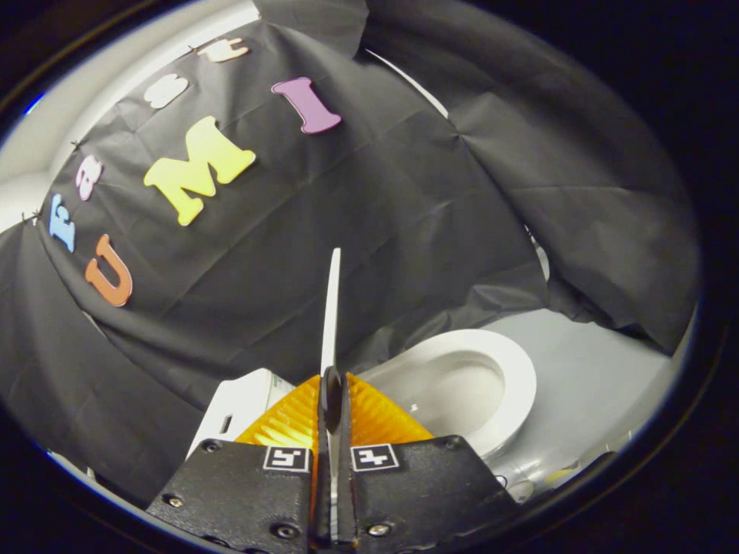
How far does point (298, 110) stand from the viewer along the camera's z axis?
0.686 meters

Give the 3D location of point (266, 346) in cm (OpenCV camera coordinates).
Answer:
(-46.1, 36.8, 102.3)

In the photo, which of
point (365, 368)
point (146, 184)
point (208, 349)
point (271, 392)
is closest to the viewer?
point (271, 392)

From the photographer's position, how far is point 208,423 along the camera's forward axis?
37.3 centimetres

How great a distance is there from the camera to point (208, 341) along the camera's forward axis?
93.7cm

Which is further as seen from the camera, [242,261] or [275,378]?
[242,261]

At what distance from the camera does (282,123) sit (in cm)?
70.3

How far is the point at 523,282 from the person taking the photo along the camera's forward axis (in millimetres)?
954

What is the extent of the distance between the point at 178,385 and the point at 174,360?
0.193 m

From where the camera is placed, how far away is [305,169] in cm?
80.1

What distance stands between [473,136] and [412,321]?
95.0 cm

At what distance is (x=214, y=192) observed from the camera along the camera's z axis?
73.0 cm

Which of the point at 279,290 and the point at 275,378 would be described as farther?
the point at 279,290

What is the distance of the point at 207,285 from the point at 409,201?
906mm

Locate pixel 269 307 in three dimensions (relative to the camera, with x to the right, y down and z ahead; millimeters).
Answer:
(-407, 144, 957)

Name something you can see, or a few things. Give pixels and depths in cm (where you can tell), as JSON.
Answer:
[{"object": "open bowl", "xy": [460, 392]}, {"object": "white tank", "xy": [237, 408], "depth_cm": 40.7}, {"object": "pale wall strip", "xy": [21, 178]}, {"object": "white toilet seat", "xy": [513, 385], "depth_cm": 34.1}]

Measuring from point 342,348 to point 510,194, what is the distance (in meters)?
1.041

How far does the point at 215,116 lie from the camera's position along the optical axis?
603mm
